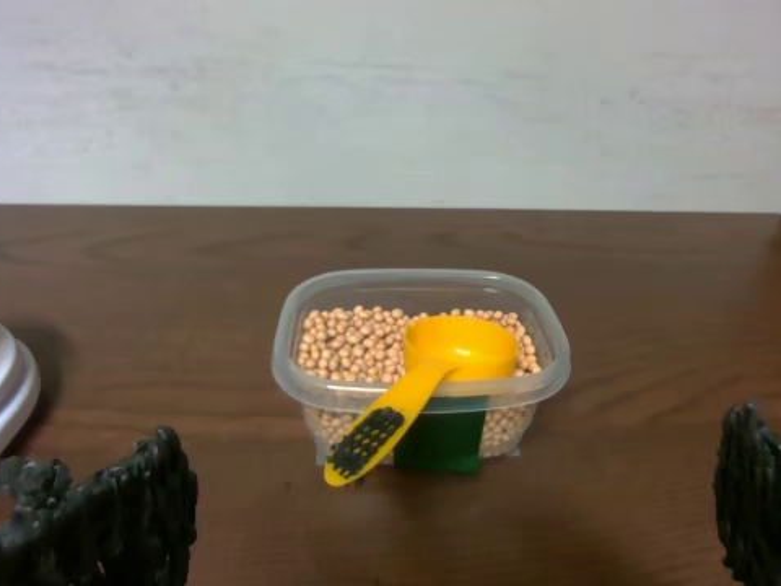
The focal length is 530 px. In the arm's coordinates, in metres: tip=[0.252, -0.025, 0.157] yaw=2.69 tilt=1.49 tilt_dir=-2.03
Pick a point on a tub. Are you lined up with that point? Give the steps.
Tub: pixel (350, 345)
Spot straight below the gripper: below the picture
Offset right in the picture ≈ -0.045 m
Offset up in the picture ≈ 0.187 m
Picture right, in the arm's axes = (cos(yaw), sin(yaw)) = (cos(2.69), sin(2.69)) = (-0.900, 0.436)
Picture up, in the arm's axes = (-sin(yaw), cos(yaw)) = (-0.436, -0.900)
Move = offset right × picture right + offset up × picture up = -0.045 × (-0.900, 0.436) + 0.187 × (-0.436, -0.900) = (-0.041, -0.188) m
Target = tip + move = (0.252, -0.025) + (-0.041, -0.188) = (0.211, -0.213) m
Distance to move = √((-0.041)² + (-0.188)²) = 0.192 m
Lined up (within 0.02 m)? 0.192 ≥ 0.02, so no
